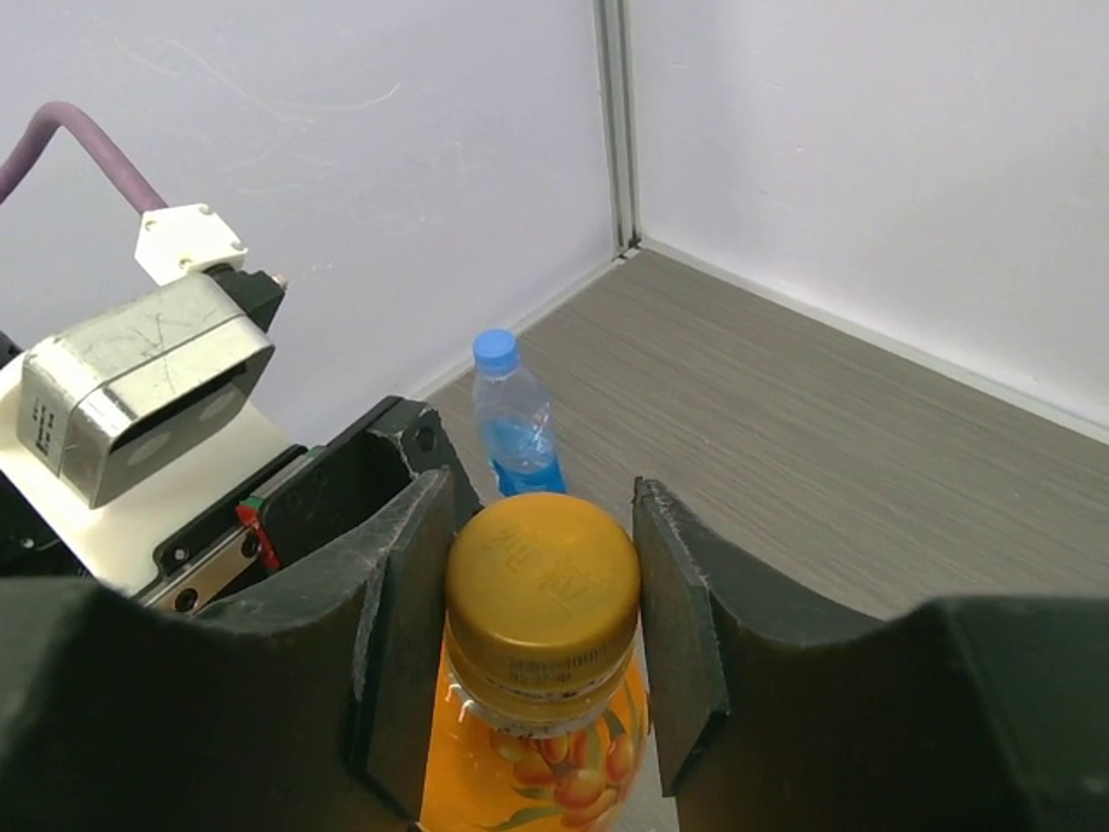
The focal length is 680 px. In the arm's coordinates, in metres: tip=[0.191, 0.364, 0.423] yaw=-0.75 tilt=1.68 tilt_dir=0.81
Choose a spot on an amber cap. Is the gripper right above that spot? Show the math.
Amber cap: at (541, 567)
Spot straight below the gripper: below the image
Gap right in the image ≈ 0.002 m
Gap up in the image ≈ -0.026 m, after correcting for the viewing angle (in raw pixels, the point is above the landing spot)
Image right, in the arm's axes = (cos(yaw), sin(yaw)) = (cos(-0.75), sin(-0.75)) = (0.732, -0.682)
Image up, in the arm's axes = (-sin(yaw), cos(yaw)) = (0.682, 0.732)
Move = gap right × image right + gap up × image up = 0.002 × (0.732, -0.682) + (-0.026) × (0.682, 0.732) = (-0.016, -0.020) m
Goal = tip + move = (0.191, 0.364) + (-0.016, -0.020) = (0.175, 0.344) m
Length of the move = √((-0.016)² + (-0.020)²) = 0.026 m
Lined up (within 0.02 m)? 0.026 ≥ 0.02, so no
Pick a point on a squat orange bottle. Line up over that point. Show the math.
Squat orange bottle: at (541, 728)
Spot straight below the gripper: below the image
Gap right in the image ≈ -0.003 m
Gap up in the image ≈ -0.042 m, after correcting for the viewing angle (in raw pixels, the point is above the landing spot)
Image right, in the arm's axes = (cos(yaw), sin(yaw)) = (cos(-0.75), sin(-0.75)) = (0.732, -0.682)
Image up, in the arm's axes = (-sin(yaw), cos(yaw)) = (0.682, 0.732)
Move = gap right × image right + gap up × image up = -0.003 × (0.732, -0.682) + (-0.042) × (0.682, 0.732) = (-0.031, -0.029) m
Goal = tip + move = (0.191, 0.364) + (-0.031, -0.029) = (0.160, 0.335) m
Length of the move = √((-0.031)² + (-0.029)²) = 0.042 m
Lined up to begin with (within 0.02 m)? 0.042 ≥ 0.02, so no
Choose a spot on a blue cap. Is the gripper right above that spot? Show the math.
Blue cap: at (494, 347)
Spot straight below the gripper: below the image
Gap right in the image ≈ -0.071 m
Gap up in the image ≈ 0.288 m
Image right, in the arm's axes = (cos(yaw), sin(yaw)) = (cos(-0.75), sin(-0.75)) = (0.732, -0.682)
Image up, in the arm's axes = (-sin(yaw), cos(yaw)) = (0.682, 0.732)
Move = gap right × image right + gap up × image up = -0.071 × (0.732, -0.682) + 0.288 × (0.682, 0.732) = (0.144, 0.259) m
Goal = tip + move = (0.191, 0.364) + (0.144, 0.259) = (0.335, 0.623) m
Length of the move = √(0.144² + 0.259²) = 0.296 m
Lined up (within 0.02 m)? 0.296 ≥ 0.02, so no
